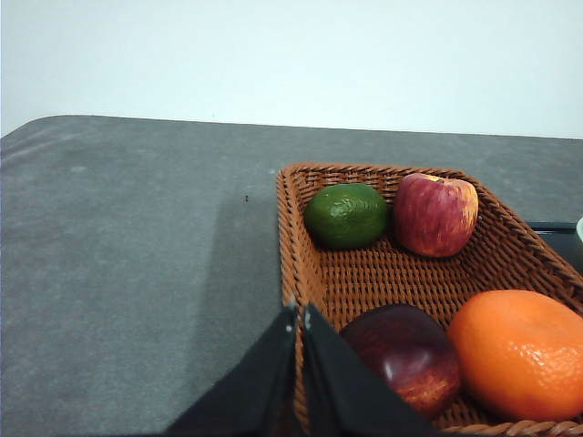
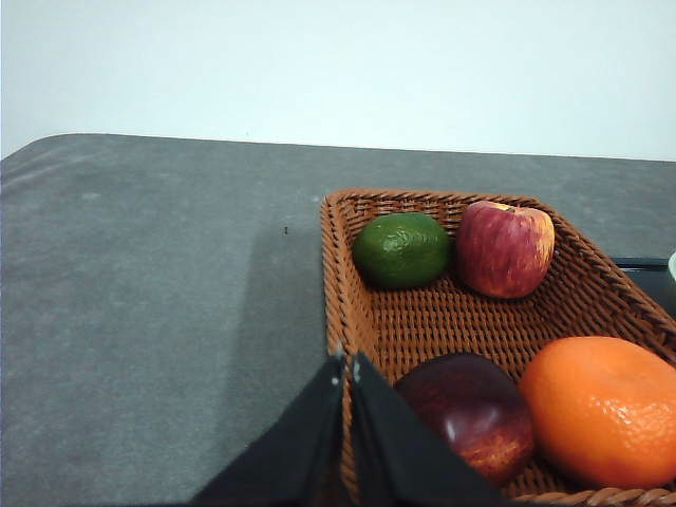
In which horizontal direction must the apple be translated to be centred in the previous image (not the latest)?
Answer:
left
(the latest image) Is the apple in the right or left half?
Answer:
right
